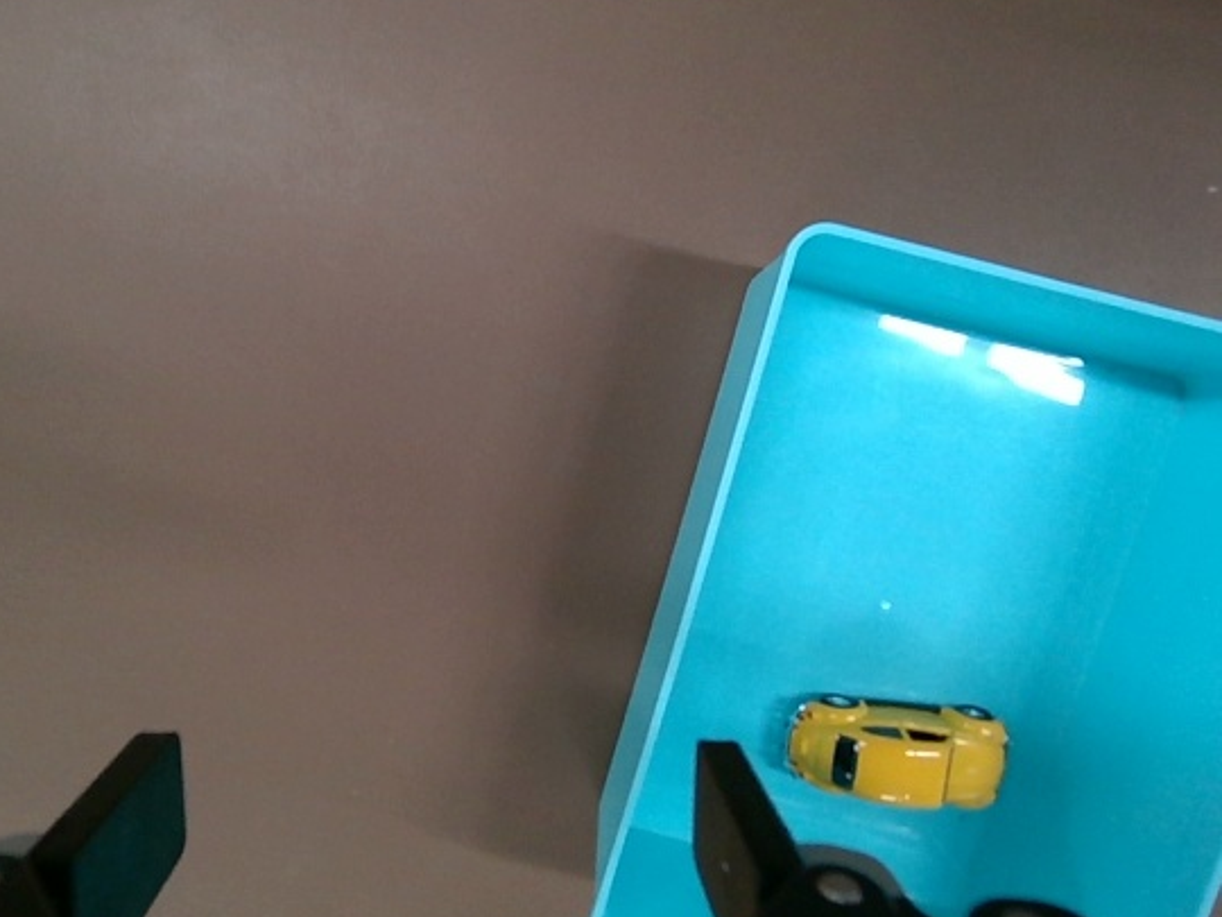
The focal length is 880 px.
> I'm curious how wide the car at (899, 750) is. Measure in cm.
~4.7 cm
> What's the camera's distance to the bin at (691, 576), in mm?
~352 mm
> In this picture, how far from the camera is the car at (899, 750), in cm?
~41.1 cm
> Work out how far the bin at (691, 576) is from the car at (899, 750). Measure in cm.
~15.6 cm
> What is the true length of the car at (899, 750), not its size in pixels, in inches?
~4.0 in
